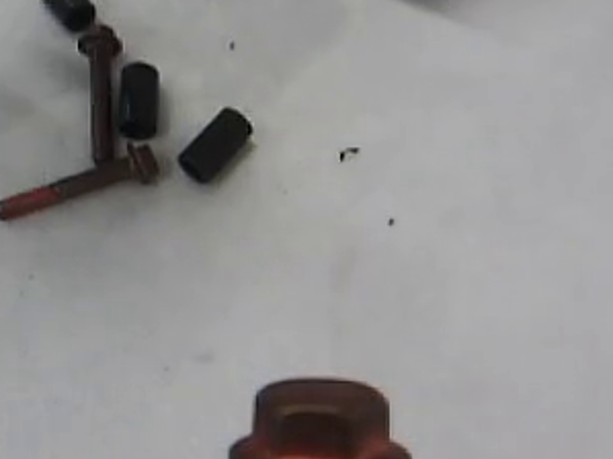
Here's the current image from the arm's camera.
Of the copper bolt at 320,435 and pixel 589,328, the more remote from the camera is pixel 589,328.
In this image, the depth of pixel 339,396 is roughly 10.7 centimeters.
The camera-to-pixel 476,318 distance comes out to 41.1 centimeters.
